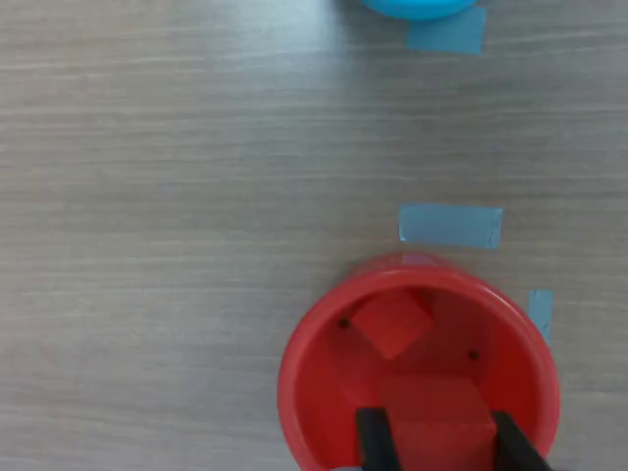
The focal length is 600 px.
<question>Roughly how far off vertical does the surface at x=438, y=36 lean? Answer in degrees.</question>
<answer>89</answer>
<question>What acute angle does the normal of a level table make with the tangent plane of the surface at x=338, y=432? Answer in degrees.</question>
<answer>0</answer>
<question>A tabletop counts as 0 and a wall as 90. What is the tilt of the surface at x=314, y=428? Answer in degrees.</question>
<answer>89</answer>
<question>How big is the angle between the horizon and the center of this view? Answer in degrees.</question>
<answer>78</answer>
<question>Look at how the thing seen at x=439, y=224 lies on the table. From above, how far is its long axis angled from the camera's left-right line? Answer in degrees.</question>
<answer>4</answer>
